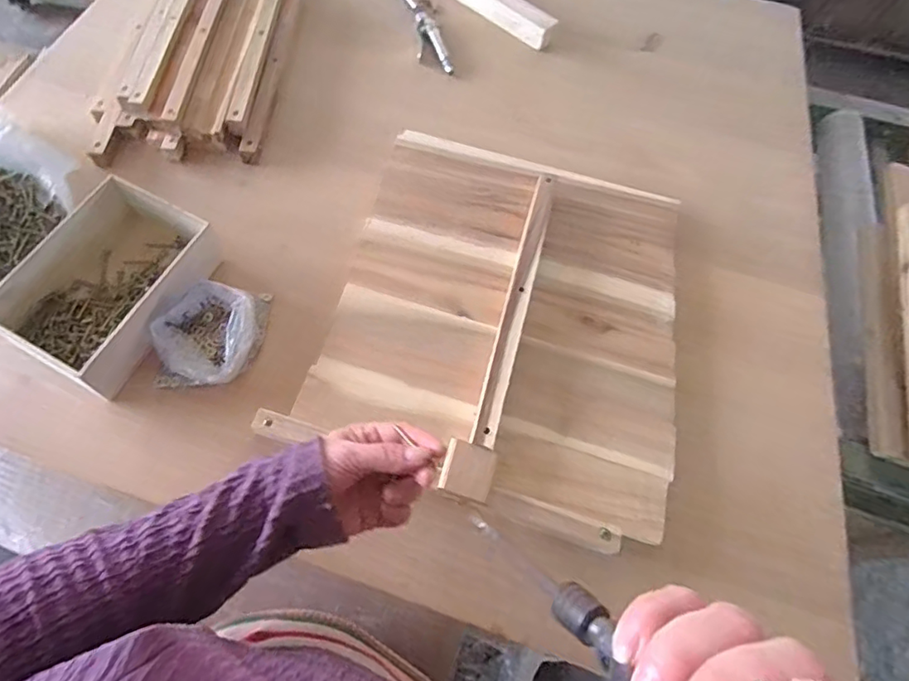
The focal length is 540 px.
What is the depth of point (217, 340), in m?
0.520
